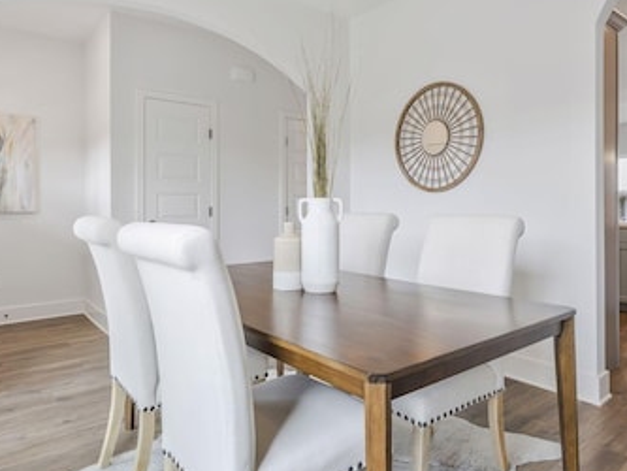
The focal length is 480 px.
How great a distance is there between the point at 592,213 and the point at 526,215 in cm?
39

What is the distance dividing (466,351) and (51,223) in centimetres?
452

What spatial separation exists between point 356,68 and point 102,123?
7.16ft

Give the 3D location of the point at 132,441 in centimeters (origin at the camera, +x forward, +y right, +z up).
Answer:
(227, -78, -90)

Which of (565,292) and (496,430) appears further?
(565,292)

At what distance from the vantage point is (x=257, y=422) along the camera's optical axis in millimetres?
1358

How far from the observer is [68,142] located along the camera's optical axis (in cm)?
475

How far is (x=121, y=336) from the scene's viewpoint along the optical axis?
1825 mm

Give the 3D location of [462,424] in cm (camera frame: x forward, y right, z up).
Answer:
(232, 72, -89)

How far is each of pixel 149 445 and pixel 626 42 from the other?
5162 millimetres

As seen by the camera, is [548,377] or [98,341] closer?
[548,377]

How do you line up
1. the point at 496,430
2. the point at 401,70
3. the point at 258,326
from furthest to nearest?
1. the point at 401,70
2. the point at 496,430
3. the point at 258,326

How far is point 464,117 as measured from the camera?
10.1 feet

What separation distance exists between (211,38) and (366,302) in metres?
3.60

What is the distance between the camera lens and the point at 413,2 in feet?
11.1

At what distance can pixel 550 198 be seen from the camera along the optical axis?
2.66 meters

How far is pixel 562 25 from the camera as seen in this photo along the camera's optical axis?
8.27 ft

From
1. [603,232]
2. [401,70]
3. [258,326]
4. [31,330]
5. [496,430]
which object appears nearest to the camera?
[258,326]

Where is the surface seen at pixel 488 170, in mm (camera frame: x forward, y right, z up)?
(2969, 1123, 419)

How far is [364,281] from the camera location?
215 centimetres

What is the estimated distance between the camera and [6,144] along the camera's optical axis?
4.44 meters

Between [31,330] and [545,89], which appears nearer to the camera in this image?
[545,89]

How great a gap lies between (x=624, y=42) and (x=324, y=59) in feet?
9.93
